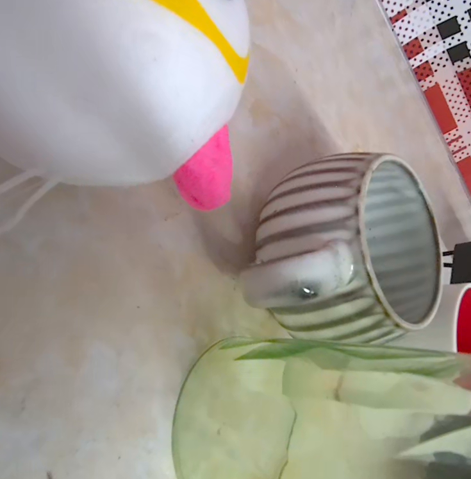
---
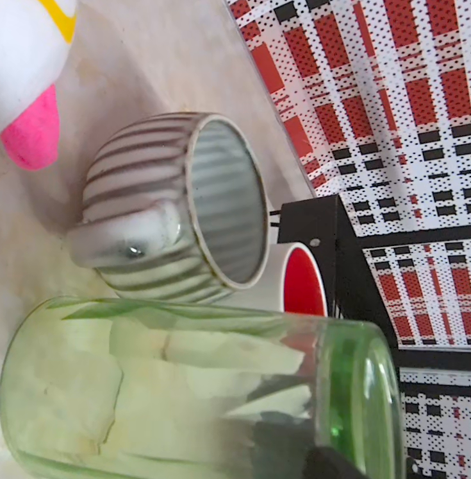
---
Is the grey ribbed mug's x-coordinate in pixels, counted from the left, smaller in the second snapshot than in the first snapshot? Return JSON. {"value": "yes"}
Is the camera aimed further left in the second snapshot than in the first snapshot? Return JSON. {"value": "no"}
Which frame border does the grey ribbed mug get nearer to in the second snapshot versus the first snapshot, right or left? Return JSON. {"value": "left"}
